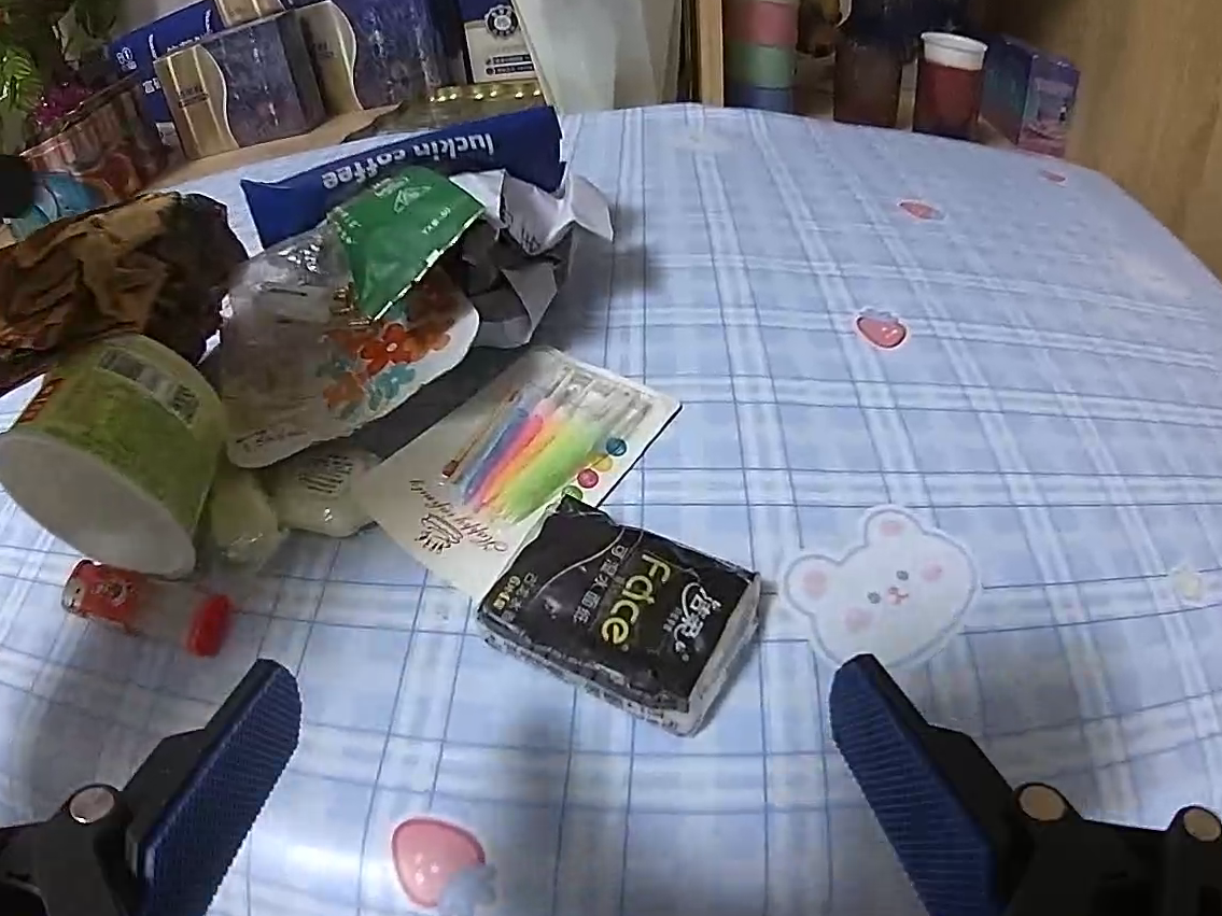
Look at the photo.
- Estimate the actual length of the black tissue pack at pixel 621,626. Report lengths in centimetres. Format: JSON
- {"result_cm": 6.6}
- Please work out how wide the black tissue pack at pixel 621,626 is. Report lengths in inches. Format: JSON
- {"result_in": 1.8}
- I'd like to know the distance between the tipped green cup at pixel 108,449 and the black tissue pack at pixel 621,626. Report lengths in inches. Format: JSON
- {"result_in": 6.2}
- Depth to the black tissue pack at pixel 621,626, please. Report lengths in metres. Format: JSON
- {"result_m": 0.170}
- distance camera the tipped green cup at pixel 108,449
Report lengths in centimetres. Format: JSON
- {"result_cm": 16.1}
